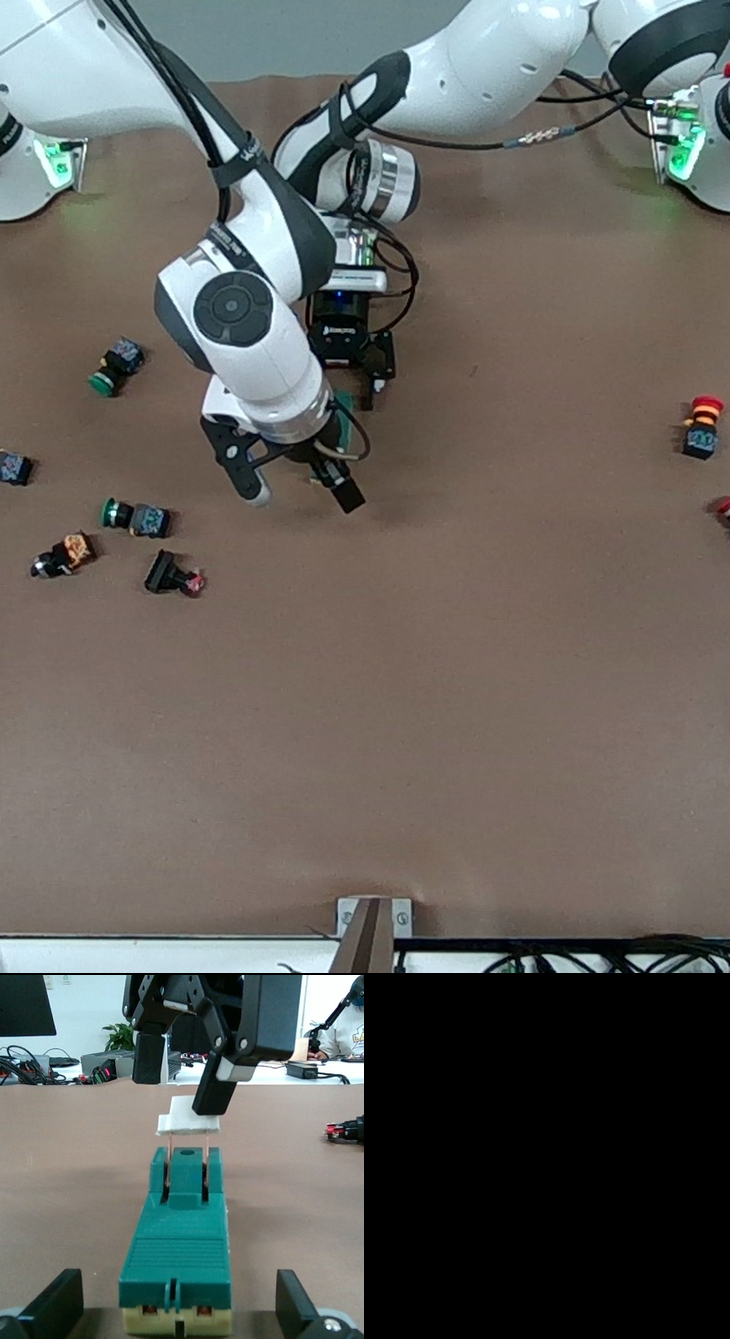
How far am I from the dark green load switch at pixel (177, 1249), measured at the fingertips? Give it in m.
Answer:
The distance separating the dark green load switch at pixel (177, 1249) from the fingertips is 0.037 m.
